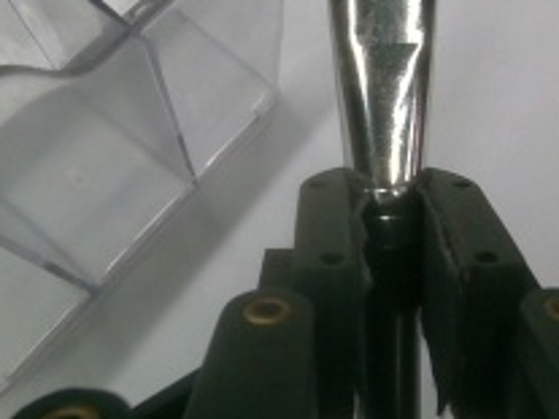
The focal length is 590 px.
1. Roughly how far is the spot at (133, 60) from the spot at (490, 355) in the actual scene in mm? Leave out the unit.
74
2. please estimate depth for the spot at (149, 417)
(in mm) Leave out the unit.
65
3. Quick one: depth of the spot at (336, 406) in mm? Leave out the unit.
76
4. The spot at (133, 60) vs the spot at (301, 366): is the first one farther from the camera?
yep
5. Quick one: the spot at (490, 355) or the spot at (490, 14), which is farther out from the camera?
spot at (490, 14)
